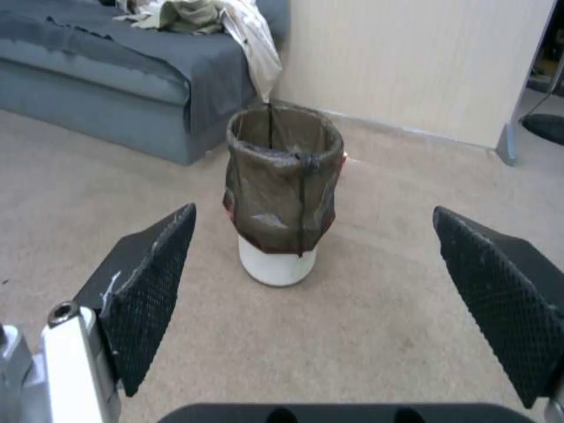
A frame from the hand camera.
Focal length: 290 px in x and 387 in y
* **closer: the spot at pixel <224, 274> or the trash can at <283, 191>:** the trash can at <283, 191>
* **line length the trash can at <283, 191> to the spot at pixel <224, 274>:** 22.9 cm
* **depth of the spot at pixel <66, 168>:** 91.5 cm
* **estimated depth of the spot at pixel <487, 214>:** 95.7 cm
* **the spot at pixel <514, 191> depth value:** 108.9 cm
